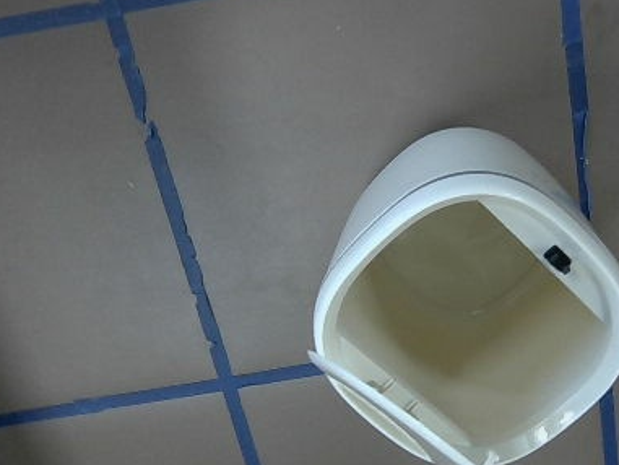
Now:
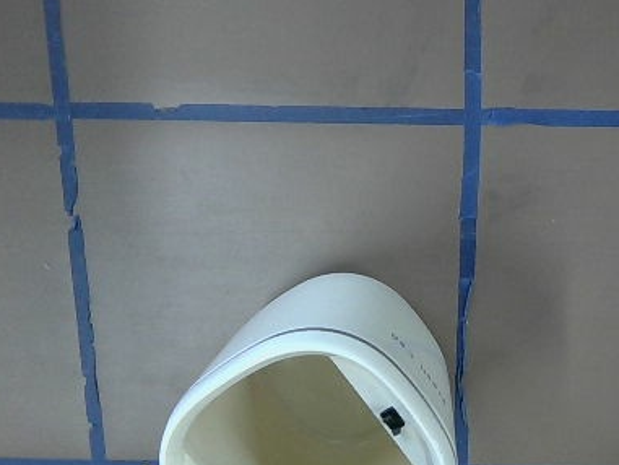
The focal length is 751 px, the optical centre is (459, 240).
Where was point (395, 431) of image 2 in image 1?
[564, 271]
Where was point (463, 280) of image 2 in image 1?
[577, 114]
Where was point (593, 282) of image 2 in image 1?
out of view
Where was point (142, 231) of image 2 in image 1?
[222, 126]
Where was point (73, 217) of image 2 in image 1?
[147, 124]
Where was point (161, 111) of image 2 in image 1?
out of view
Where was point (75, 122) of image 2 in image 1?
[127, 17]
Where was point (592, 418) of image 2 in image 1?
out of view
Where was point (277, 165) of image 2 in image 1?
[354, 22]
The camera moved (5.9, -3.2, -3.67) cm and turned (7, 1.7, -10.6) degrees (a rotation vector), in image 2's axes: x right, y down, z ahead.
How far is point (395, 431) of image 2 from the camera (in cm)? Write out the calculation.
In image 1: (564, 271)
Lens distortion: small
Without the rotation = (564, 271) rotated by (-7, -1.7, 10.6) degrees = (527, 380)
Disparity in x = 527 − 395 = 132 px
Pixels from centre = 527 − 459 = 68 px
Depth = (focal length × move right − pixels from centre × move ahead) ÷ disparity = (751 × 5.9 − 68 × (-3.67)) ÷ 132 = (4430.9 − (-249.56)) ÷ 132 = 4680.46 ÷ 132 = 35.5 cm
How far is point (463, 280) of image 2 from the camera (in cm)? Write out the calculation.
In image 1: (577, 114)
Lens distortion: small
Without the rotation = (577, 114) rotated by (-7, -1.7, 10.6) degrees = (566, 228)
Disparity in x = 566 − 463 = 103 px
Pixels from centre = 566 − 459 = 107 px
Depth = (focal length × move right − pixels from centre × move ahead) ÷ disparity = (751 × 5.9 − 107 × (-3.67)) ÷ 103 = (4430.9 − (-392.69)) ÷ 103 = 4823.59 ÷ 103 = 46.8 cm
